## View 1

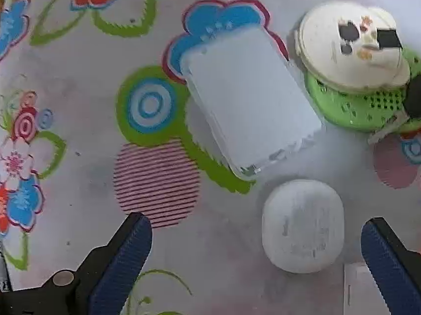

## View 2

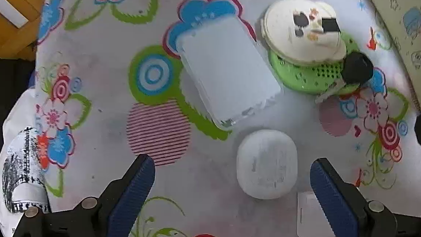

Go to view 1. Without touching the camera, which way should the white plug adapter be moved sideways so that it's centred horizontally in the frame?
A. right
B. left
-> B
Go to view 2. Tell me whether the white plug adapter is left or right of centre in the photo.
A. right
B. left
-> A
